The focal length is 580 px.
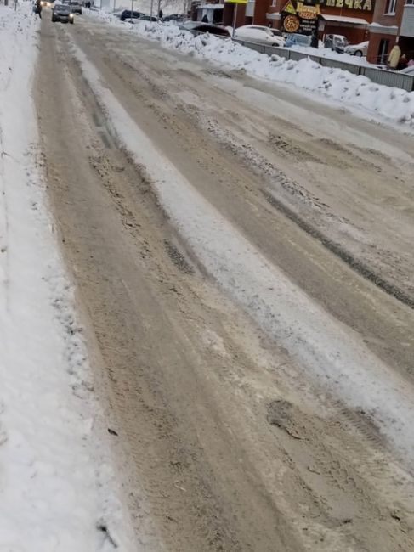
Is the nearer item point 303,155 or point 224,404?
point 224,404

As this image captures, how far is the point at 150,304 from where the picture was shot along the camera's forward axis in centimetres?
505

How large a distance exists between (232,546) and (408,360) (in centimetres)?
221

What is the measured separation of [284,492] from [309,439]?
0.48 metres

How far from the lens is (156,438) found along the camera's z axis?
355 cm

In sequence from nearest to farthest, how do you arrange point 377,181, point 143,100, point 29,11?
point 377,181, point 143,100, point 29,11

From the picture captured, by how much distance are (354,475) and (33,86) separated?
13025 millimetres

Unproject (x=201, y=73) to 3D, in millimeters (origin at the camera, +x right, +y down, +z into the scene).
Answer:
(-206, -7020, 20141)

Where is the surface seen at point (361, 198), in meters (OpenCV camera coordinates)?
(2.14, -1.08, 8.05)

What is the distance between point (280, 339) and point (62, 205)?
11.9ft

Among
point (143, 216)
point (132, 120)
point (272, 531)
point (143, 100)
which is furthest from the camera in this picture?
point (143, 100)

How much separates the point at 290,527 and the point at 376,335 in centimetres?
215

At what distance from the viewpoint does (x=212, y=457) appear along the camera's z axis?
3.44m

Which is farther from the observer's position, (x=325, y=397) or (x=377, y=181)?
(x=377, y=181)

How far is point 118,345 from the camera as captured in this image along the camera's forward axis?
4.46m

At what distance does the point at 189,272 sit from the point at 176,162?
12.2ft

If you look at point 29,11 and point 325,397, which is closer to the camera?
point 325,397

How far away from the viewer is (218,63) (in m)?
24.4

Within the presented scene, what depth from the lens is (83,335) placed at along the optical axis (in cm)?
452

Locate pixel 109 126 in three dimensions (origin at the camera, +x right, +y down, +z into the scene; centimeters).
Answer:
(-183, -282, 1091)

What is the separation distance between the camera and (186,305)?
5082 mm

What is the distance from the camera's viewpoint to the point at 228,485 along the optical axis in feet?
10.6

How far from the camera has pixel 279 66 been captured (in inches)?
836
